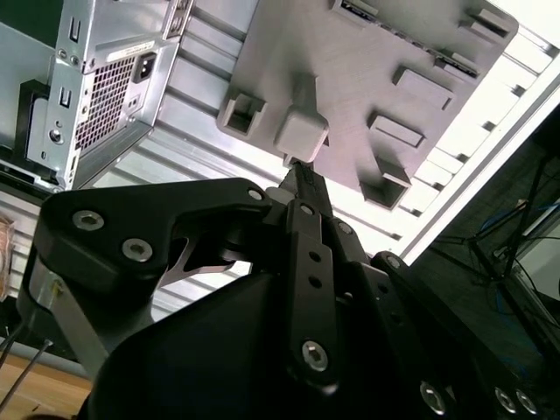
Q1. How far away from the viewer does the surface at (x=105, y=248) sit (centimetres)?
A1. Roughly 7.1cm.

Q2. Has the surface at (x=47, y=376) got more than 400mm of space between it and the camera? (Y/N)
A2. Y.

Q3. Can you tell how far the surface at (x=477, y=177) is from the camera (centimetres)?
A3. Roughly 37.9cm.

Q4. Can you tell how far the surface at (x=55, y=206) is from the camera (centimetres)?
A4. Roughly 7.4cm.

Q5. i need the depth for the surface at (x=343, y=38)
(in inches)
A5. Roughly 12.3in.

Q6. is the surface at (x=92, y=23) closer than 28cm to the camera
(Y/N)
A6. Y.

